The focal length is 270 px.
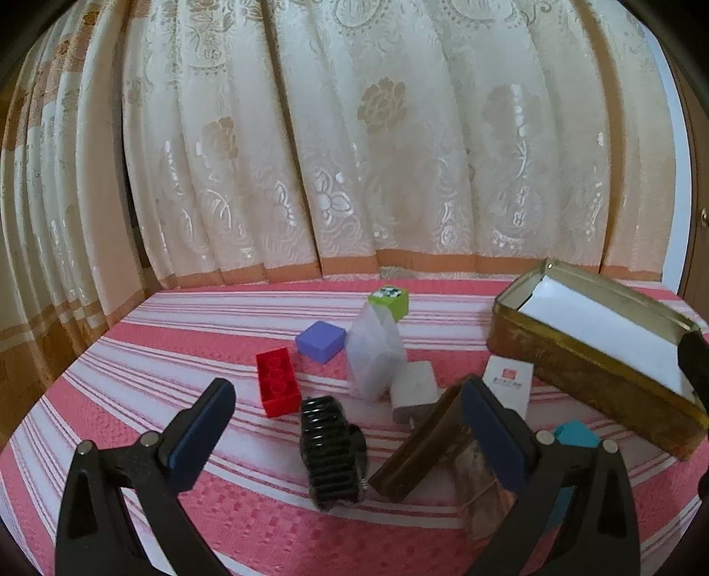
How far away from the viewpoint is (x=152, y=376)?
25.4cm

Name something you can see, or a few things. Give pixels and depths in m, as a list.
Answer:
- pink-and-white striped cloth-covered bench (177, 355): 0.291 m
- red plastic brick (277, 388): 0.208 m

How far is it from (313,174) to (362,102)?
0.465ft

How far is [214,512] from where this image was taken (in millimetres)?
125

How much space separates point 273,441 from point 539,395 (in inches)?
8.82

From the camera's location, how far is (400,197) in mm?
370

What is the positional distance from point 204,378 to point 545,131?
1.779 ft

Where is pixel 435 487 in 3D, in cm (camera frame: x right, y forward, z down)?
(5.6, 13.5, 11.7)

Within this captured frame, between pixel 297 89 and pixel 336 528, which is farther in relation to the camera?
pixel 297 89

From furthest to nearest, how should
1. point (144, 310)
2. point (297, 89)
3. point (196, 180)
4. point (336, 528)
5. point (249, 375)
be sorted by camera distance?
1. point (144, 310)
2. point (196, 180)
3. point (297, 89)
4. point (249, 375)
5. point (336, 528)

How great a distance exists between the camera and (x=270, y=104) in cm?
29.2

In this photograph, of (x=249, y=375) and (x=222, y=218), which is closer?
(x=249, y=375)

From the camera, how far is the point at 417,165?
0.328 meters

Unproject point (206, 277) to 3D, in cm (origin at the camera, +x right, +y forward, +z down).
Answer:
(-27.2, 47.6, -4.9)

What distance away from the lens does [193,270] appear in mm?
472

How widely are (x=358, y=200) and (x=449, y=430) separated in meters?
0.315

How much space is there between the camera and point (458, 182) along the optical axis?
1.051 ft

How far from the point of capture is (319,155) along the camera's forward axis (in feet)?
1.056
